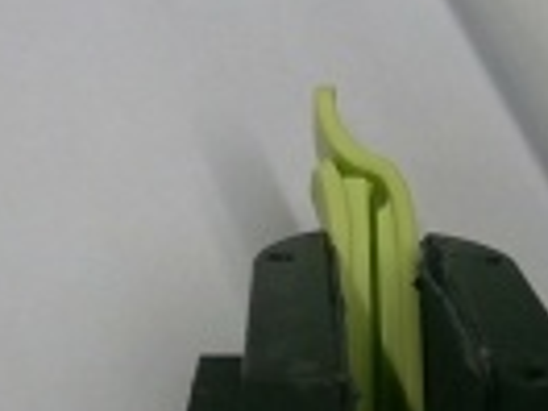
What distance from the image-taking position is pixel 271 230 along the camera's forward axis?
133mm

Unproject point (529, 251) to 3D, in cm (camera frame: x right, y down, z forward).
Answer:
(3.8, 0.7, 13.2)

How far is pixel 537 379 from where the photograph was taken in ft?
0.24

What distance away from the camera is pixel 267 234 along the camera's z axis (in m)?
0.13

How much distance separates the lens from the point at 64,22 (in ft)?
0.48

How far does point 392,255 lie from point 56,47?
77mm

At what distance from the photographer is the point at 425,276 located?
0.09 m

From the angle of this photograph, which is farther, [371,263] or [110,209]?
[110,209]

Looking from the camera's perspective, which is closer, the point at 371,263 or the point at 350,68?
the point at 371,263

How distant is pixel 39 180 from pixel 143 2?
35 millimetres

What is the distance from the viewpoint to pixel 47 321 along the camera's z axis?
127 mm

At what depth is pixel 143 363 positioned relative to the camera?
0.12 m

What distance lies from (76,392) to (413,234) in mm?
56

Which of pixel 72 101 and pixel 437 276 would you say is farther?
pixel 72 101

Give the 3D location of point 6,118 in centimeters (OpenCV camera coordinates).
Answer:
(-4.1, -1.3, 14.0)

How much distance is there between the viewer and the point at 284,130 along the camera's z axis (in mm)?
140

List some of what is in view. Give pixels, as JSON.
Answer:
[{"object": "thin yellow-green clip", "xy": [367, 384]}]

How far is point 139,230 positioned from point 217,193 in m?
0.01
